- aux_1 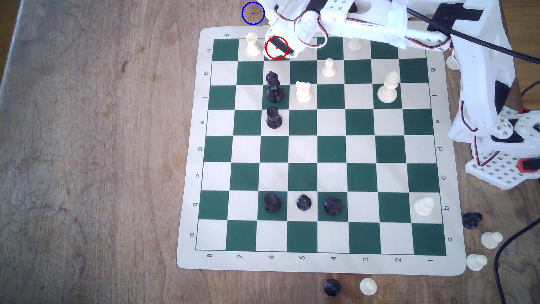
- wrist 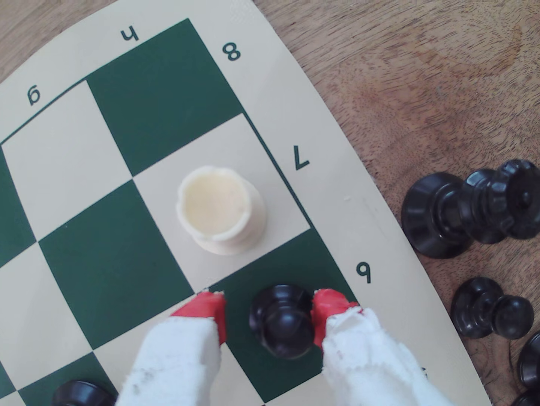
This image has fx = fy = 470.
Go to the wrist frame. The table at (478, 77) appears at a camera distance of 13.3cm.
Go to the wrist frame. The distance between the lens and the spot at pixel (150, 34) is 13.3cm.
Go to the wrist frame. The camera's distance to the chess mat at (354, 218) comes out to 12.7cm.
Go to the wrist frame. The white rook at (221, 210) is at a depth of 9.6cm.
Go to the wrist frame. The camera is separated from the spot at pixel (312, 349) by 12.2cm.
